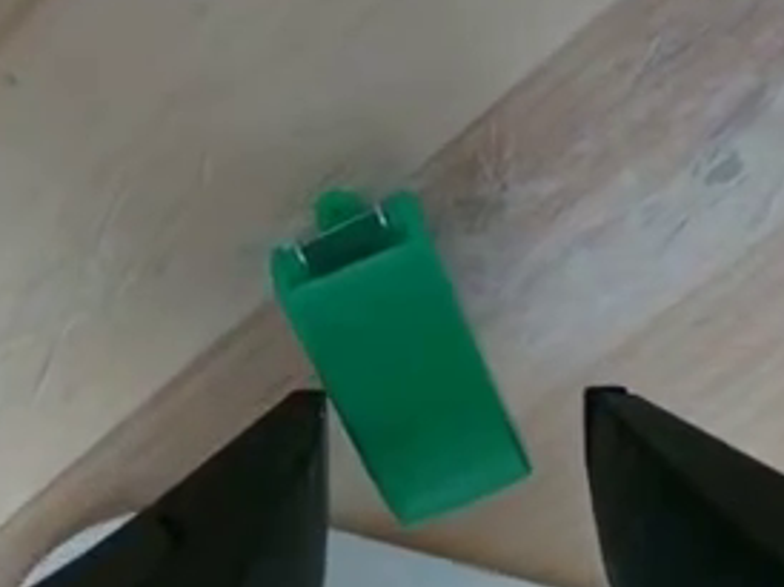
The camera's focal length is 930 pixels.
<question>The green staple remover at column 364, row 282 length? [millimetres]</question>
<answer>42 millimetres</answer>
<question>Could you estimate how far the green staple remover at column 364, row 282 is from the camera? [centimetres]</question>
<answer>10.1 centimetres</answer>
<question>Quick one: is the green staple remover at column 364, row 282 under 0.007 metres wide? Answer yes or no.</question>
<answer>No</answer>
